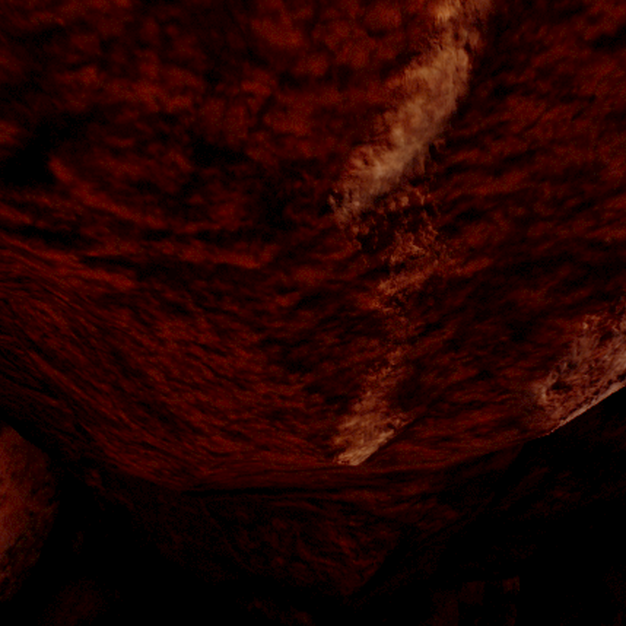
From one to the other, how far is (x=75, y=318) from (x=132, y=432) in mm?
1084

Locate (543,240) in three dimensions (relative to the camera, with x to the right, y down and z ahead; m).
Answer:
(1.22, -0.38, 2.34)

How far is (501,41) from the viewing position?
5.40 feet

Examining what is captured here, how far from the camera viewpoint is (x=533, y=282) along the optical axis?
2.54 m

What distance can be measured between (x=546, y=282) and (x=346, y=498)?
3246mm

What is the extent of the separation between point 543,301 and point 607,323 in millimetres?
594

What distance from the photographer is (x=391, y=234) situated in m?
2.09

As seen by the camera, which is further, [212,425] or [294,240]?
[212,425]

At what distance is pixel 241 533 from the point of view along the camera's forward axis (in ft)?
19.6

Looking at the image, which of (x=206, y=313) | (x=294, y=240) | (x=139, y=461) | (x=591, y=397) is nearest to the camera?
(x=294, y=240)

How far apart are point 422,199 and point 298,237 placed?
570 millimetres

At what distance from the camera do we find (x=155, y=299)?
2488 mm

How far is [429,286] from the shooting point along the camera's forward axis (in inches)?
94.2

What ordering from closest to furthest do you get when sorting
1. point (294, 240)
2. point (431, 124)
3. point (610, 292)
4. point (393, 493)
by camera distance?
point (431, 124) → point (294, 240) → point (610, 292) → point (393, 493)

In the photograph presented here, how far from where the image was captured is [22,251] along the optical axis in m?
2.46

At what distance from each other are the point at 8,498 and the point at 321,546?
4115 mm

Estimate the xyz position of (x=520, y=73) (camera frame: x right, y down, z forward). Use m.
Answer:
(0.81, -0.92, 1.75)

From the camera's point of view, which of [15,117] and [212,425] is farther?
[212,425]

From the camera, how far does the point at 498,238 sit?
2.31 m

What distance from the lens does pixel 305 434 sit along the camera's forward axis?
2.94 meters

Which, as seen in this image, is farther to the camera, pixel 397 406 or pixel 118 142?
pixel 397 406

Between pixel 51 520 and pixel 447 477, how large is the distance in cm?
544

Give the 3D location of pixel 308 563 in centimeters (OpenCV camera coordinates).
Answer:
(-3, 311, 572)
